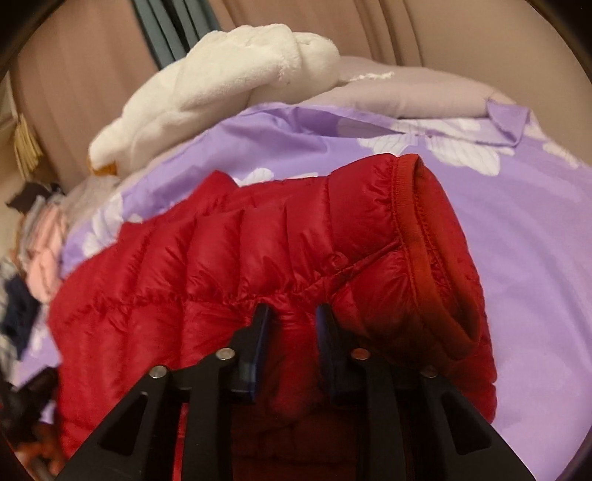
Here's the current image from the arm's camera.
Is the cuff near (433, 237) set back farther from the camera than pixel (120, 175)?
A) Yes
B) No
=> B
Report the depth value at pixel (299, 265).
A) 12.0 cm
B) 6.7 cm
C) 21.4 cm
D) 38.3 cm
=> A
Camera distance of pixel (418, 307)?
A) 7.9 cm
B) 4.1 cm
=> A
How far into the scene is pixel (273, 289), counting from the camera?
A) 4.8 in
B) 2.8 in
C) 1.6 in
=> A
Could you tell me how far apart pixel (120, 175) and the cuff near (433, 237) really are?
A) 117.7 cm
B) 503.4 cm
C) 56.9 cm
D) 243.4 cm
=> C
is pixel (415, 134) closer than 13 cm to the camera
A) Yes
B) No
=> B
